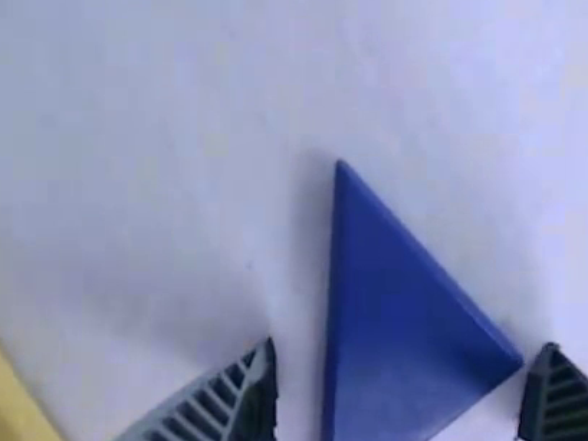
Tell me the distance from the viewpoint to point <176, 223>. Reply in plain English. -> I'd say 113 mm.
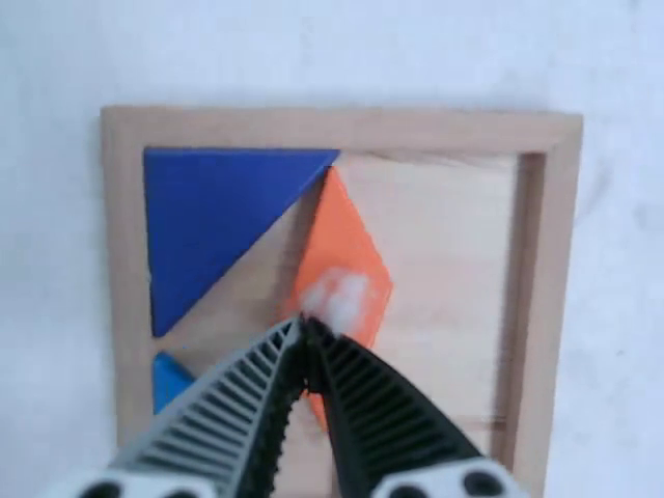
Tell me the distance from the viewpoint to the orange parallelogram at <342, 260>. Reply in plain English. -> I'd say 127 mm.
